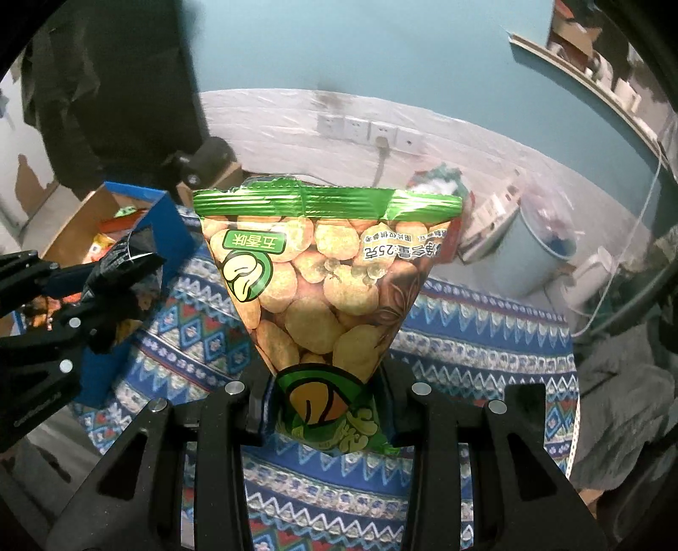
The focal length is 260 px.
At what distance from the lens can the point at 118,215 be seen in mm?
288

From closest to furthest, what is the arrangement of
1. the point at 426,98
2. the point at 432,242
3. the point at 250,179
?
the point at 432,242 < the point at 426,98 < the point at 250,179

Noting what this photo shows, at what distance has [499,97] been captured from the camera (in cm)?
47.1

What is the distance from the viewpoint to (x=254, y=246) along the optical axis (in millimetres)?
71

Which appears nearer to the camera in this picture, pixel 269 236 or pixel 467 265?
pixel 269 236

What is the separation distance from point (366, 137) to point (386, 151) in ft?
0.26

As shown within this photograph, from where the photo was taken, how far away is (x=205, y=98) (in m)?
0.76

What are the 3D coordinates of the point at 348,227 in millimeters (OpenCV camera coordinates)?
(5, -13, 69)

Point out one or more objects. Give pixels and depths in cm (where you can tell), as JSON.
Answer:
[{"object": "box", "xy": [165, 224], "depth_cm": 29.8}, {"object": "green peanut packet", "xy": [322, 275], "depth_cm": 6.9}, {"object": "black packet", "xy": [123, 266]}]

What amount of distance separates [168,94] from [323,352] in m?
1.01

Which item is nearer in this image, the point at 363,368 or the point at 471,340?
the point at 363,368

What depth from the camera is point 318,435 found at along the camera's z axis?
0.09 m

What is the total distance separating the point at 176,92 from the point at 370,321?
103.3cm

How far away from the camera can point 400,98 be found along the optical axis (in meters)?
0.60

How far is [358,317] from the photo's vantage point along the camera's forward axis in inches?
2.79

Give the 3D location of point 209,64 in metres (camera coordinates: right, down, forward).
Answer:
(-0.424, -0.750, 0.633)

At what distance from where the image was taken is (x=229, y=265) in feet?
0.24

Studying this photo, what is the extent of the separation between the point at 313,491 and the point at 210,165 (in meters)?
0.99
